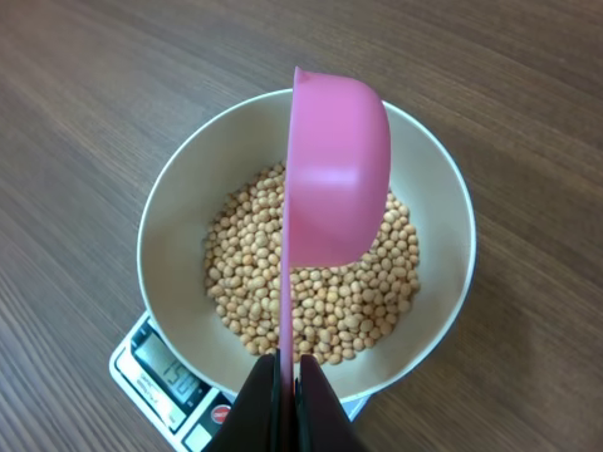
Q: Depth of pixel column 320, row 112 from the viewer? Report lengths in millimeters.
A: 107 mm
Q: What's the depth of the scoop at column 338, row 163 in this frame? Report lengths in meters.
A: 0.103 m
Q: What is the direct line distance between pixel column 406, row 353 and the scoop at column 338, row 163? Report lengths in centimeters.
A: 11.8 cm
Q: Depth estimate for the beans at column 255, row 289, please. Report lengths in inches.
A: 9.2 in
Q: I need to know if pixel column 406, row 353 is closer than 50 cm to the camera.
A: yes
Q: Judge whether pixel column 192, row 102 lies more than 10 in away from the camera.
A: yes
